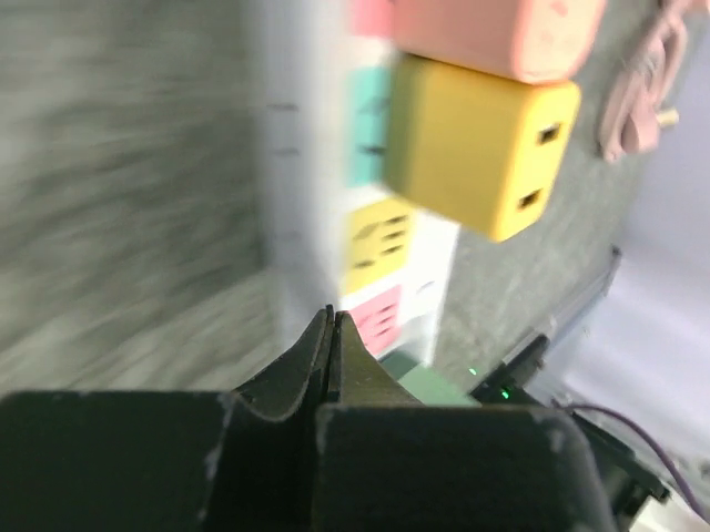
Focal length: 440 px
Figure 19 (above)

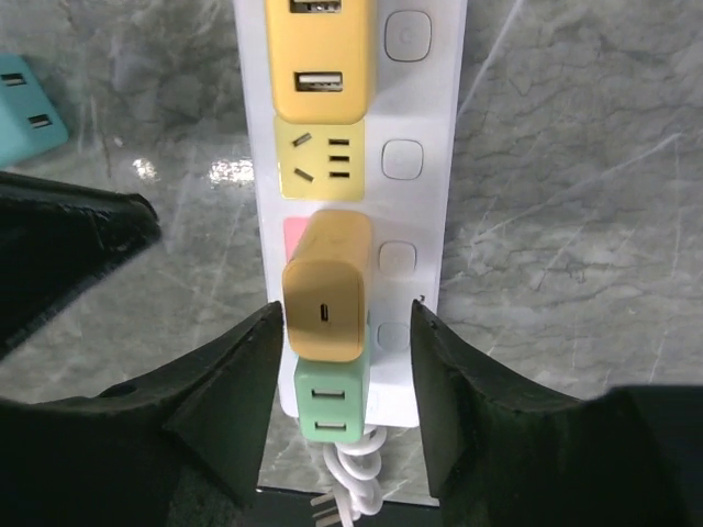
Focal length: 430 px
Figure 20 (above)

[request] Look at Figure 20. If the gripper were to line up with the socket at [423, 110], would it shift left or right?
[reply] Right.
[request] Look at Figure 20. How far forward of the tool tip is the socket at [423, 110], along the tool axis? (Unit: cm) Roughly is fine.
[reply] Approximately 6 cm.
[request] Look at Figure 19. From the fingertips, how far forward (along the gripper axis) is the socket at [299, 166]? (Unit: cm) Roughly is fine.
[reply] Approximately 3 cm.
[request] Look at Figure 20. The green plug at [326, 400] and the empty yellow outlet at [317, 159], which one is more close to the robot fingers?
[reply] The green plug.
